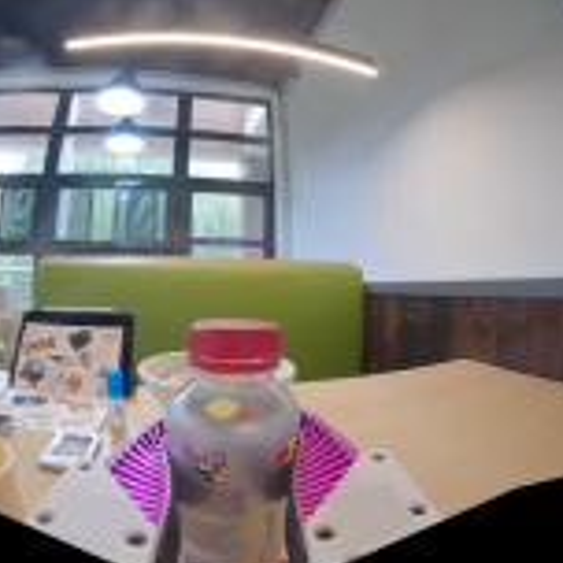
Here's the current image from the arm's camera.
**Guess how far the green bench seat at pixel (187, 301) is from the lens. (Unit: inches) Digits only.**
44.8

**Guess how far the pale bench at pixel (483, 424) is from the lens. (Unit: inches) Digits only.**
14.8

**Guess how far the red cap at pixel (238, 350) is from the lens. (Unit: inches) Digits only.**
3.9

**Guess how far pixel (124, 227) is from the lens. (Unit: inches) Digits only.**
106.8

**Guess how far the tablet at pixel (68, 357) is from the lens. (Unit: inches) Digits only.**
18.9

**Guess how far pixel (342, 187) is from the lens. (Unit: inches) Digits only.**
85.9

